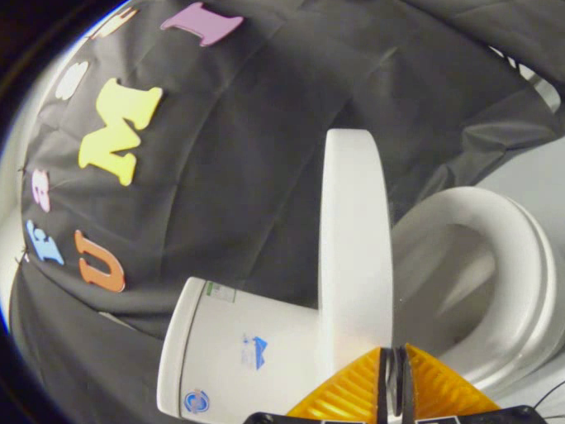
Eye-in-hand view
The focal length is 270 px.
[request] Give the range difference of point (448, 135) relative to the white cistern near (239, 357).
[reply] ~35.6 cm
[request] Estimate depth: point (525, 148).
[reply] ~56.1 cm
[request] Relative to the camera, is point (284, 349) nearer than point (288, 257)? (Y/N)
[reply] Y
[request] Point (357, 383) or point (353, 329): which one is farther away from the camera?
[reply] point (353, 329)
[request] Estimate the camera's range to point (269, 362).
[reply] ~42.9 cm
